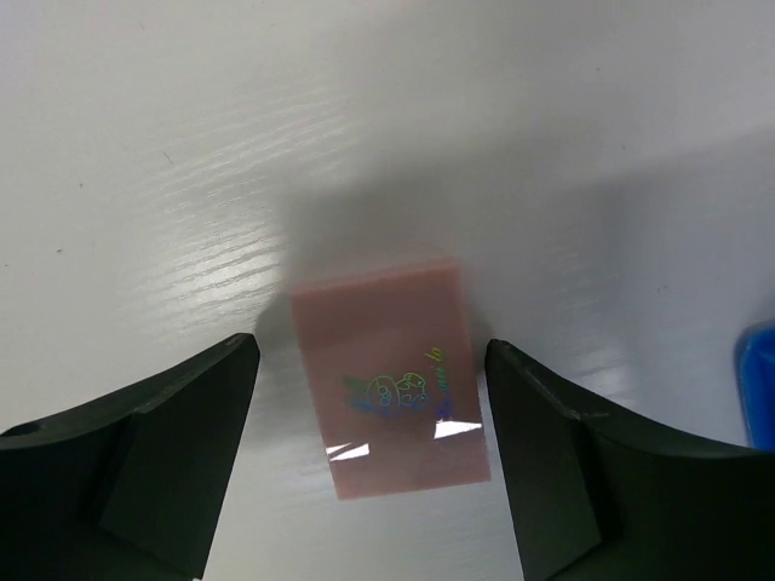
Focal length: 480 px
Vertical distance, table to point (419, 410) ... 0.6 in.
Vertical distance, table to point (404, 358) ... 0.6 in.
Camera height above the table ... 5.6 in.
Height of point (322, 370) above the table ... 0.6 in.
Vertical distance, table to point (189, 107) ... 0.0 in.
